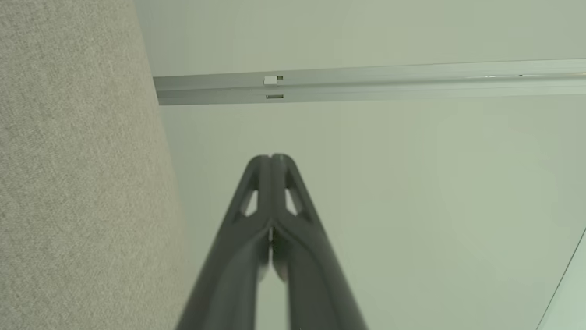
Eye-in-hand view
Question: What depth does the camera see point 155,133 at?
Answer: 15 inches

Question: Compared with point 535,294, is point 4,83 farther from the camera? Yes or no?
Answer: No

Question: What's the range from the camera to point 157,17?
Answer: 26 inches

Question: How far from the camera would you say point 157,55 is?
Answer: 27 inches

